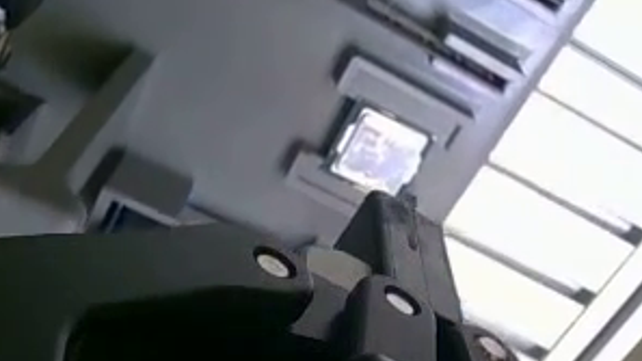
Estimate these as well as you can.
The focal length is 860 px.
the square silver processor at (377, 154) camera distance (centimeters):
36
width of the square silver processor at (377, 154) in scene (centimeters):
3
